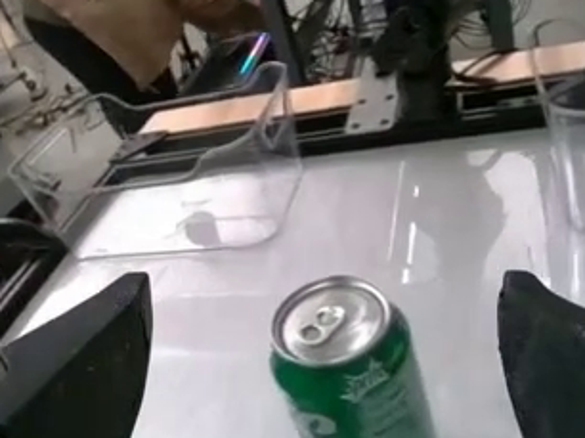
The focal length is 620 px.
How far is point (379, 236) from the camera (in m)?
0.53
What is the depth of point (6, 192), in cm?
230.2
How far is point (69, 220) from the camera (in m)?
0.66
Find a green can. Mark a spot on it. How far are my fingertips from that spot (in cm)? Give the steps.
Where the fingertips would meet: pixel (329, 306), depth ≈ 11.0 cm
Green can: pixel (354, 404), depth ≈ 25.8 cm
Forward = object depth - fingertip depth = 25.8 - 11.0 = 14.8 cm
Right of the fingertips ≈ 2.4 cm
Down from the fingertips ≈ 6.7 cm
Total distance = √(forward² + right² + down²) = √(14.8² + 2.4² + 6.7²) = 16.4 cm
